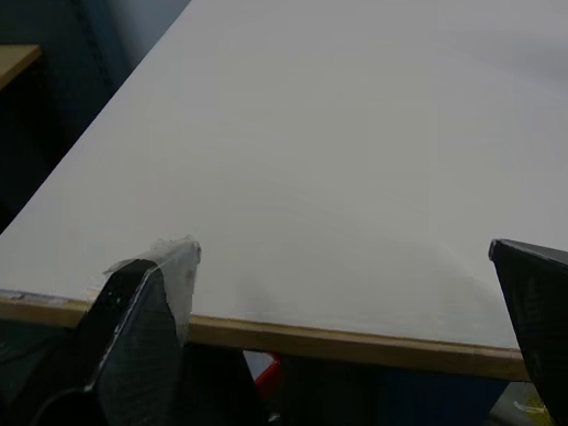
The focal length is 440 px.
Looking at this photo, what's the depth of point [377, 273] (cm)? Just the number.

16.9

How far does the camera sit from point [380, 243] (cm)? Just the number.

17.8

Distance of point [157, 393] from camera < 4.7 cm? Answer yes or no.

No.

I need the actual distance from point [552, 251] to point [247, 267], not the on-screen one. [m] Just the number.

0.118

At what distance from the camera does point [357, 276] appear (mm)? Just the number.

170

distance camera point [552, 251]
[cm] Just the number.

8.6

